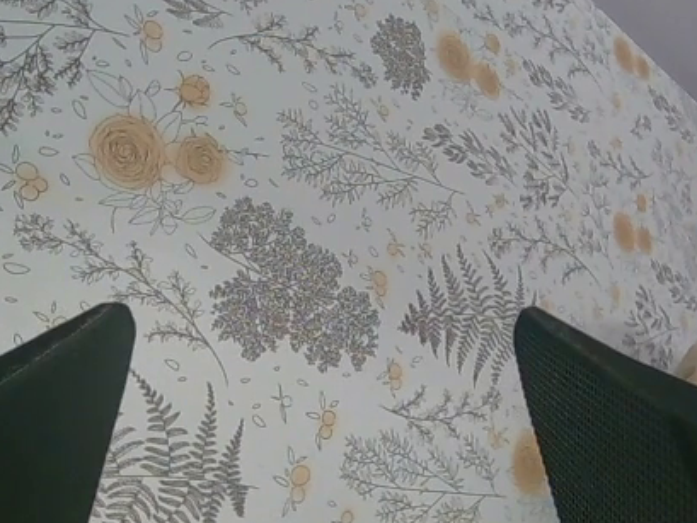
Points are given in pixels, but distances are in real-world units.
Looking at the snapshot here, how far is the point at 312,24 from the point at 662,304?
0.467m

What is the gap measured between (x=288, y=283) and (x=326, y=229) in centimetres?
4.6

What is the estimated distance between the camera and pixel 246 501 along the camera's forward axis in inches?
13.76

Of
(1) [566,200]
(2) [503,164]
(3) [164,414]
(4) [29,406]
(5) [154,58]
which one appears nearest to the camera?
(4) [29,406]

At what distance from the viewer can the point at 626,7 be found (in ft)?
2.337

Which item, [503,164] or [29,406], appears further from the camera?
[503,164]

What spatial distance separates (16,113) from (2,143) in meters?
0.017

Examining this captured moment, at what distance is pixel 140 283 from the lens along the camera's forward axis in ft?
1.077

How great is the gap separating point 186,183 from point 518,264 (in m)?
0.289

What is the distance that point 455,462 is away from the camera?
0.456m

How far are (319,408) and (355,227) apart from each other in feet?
0.377

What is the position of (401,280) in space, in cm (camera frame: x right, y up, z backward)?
(3.5, -1.2, -44.7)

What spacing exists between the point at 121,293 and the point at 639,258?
20.76 inches

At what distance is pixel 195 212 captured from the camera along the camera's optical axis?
1.160ft

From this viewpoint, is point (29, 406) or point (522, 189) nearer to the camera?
point (29, 406)

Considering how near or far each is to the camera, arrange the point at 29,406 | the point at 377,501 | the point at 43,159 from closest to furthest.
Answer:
the point at 29,406 < the point at 43,159 < the point at 377,501

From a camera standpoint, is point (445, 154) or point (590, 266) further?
point (590, 266)

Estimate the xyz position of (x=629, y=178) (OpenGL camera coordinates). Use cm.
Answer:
(28.3, 8.4, -67.9)

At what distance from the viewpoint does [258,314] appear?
370 millimetres

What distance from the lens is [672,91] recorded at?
2.556 ft

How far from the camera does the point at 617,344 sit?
615 mm

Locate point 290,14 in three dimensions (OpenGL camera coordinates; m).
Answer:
(-0.037, 0.156, -0.417)

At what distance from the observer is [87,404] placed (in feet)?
0.404
